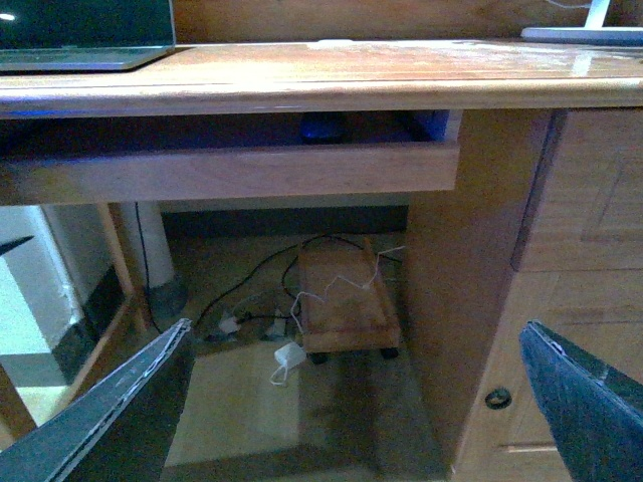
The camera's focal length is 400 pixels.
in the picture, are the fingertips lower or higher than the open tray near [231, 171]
The fingertips are lower in the picture.
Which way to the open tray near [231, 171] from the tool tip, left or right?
Left, no doubt.
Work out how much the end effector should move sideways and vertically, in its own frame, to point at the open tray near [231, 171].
Shift 99mm left and 65mm down.
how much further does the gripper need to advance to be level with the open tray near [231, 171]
About 306mm along the axis.
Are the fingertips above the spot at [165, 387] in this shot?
Yes.
